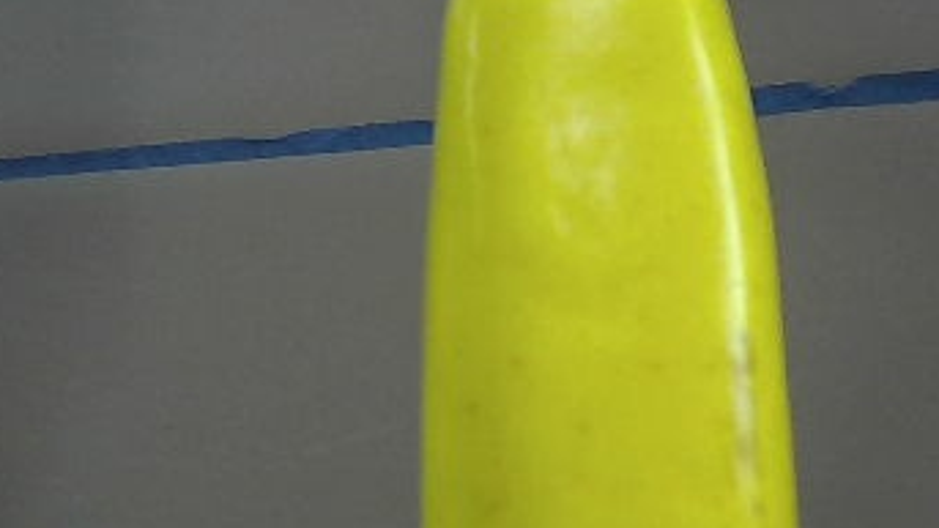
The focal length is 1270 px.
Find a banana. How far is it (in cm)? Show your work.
Pixel: (606, 428)
Edges: (426, 342), (778, 323)
Size in the image = sqrt((778 - 426)^2 + (342 - 323)^2) = 353 px
Real size: about 3.6 cm
Depth = focal length * real size / size in the image = 1270 * 3.6 / 353 = 13.0 cm
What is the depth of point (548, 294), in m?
0.12
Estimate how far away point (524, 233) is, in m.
0.13
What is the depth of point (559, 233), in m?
0.12
